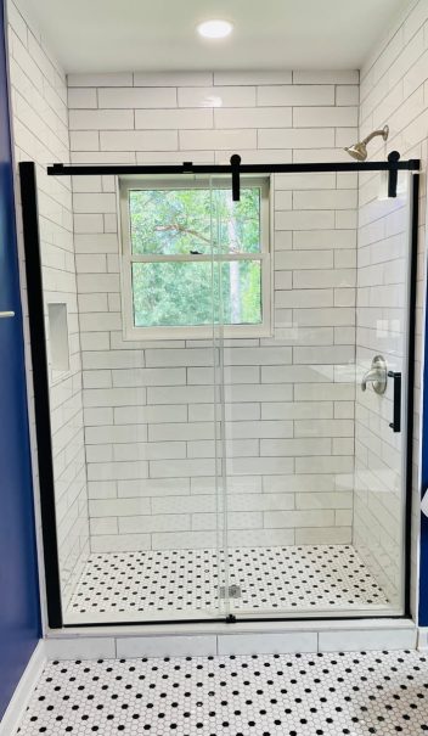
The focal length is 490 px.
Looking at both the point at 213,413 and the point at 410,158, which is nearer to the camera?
the point at 410,158

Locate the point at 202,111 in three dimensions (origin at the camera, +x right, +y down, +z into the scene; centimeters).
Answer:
(-6, -133, 251)

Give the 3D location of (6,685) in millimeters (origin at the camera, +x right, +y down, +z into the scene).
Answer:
(-698, 1068, 1633)

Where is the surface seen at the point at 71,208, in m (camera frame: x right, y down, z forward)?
(-0.70, -0.78, 2.37)

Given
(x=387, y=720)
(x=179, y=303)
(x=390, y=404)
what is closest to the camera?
(x=387, y=720)

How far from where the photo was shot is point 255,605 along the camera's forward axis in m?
2.15

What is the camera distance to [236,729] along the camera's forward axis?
1612mm

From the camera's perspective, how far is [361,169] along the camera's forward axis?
77.4 inches

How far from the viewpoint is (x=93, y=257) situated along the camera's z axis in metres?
2.50

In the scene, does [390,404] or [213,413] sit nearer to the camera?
[390,404]

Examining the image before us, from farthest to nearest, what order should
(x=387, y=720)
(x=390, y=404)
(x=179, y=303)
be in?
(x=179, y=303)
(x=390, y=404)
(x=387, y=720)

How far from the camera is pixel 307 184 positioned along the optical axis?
2418mm

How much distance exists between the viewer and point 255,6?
6.27 feet

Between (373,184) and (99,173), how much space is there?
1.21 m

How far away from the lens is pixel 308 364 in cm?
261

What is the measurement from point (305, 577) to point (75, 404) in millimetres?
1432

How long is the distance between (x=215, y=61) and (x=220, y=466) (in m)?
2.06

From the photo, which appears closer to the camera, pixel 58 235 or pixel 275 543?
pixel 58 235

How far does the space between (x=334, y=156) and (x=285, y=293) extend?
776 mm

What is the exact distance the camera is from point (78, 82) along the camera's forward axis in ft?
8.10

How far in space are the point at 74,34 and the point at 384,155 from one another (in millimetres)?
1453

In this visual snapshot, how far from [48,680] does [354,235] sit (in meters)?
2.42

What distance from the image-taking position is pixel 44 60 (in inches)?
84.2
